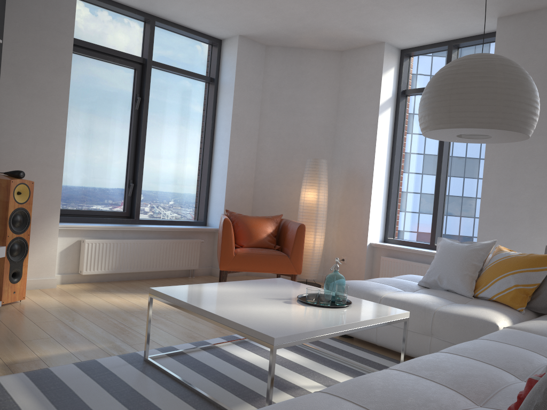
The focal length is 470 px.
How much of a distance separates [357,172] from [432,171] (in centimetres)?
87

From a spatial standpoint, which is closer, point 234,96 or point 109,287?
point 109,287

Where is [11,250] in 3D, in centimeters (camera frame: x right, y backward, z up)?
(-209, -377, -36)

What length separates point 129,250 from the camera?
5.09 metres

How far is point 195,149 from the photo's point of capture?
606cm

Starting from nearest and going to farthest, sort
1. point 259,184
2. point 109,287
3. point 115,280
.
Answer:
1. point 109,287
2. point 115,280
3. point 259,184

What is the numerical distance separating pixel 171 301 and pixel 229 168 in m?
3.39

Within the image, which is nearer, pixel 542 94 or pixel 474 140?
pixel 474 140

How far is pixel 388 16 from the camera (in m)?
4.87

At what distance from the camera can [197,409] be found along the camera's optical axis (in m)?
2.24

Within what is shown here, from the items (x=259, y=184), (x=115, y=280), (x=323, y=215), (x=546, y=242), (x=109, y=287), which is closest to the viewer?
(x=546, y=242)

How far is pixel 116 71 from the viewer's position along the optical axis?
5.28m

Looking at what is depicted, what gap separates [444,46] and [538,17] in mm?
1157

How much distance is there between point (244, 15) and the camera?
17.0 feet

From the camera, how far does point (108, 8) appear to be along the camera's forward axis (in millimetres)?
5153

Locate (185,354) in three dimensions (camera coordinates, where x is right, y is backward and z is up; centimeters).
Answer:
(-55, -298, -94)

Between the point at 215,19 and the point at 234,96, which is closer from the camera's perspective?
the point at 215,19

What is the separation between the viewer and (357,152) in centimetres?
584

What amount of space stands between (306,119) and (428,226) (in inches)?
79.8

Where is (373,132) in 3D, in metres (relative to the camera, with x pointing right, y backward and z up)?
(1.20, -5.69, 0.88)

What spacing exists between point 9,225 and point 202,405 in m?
2.38

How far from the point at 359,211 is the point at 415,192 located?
0.71m

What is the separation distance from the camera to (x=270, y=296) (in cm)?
287
